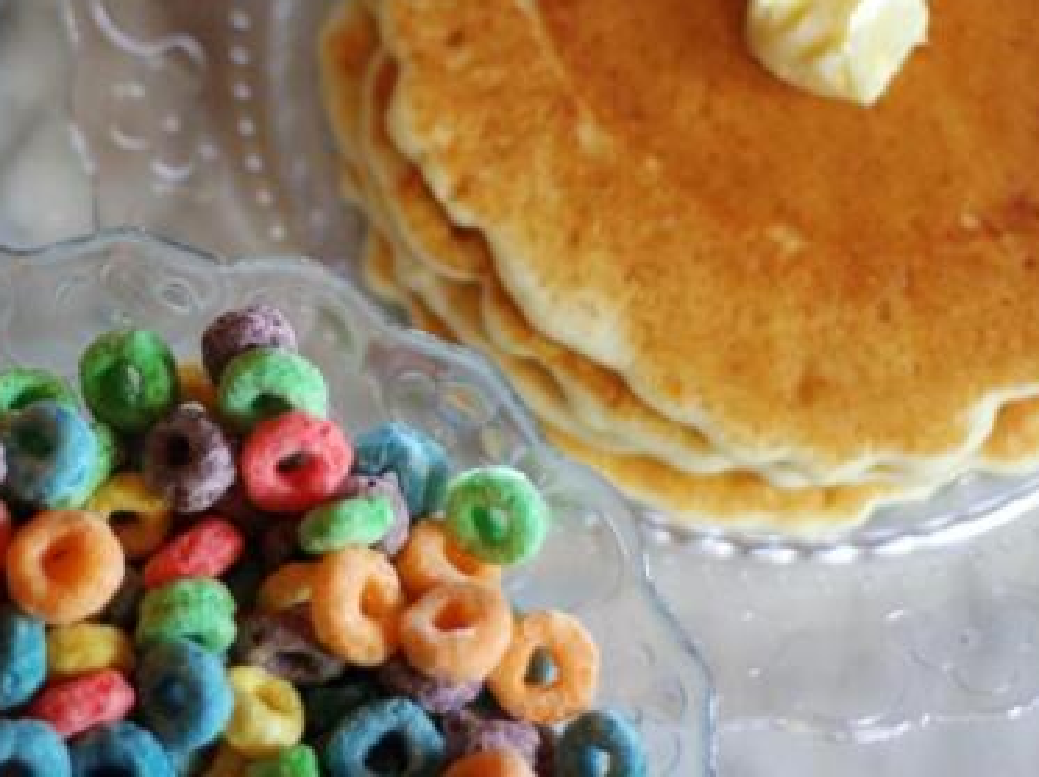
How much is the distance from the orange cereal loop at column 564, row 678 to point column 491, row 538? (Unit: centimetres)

1.9 cm

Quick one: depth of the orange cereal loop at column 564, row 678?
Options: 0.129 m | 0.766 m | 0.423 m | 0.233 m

0.423 m

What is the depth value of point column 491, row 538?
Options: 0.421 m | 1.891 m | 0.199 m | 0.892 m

0.421 m

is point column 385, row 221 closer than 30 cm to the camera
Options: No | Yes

No

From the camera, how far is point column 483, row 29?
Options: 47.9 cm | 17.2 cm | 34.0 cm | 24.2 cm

47.9 cm

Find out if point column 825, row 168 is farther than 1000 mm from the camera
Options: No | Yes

No

